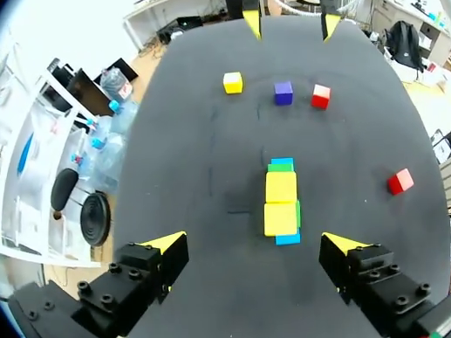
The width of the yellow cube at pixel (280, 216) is 3 cm.
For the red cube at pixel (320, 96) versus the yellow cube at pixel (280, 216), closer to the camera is the yellow cube.
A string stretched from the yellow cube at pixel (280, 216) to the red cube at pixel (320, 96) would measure 23 cm.
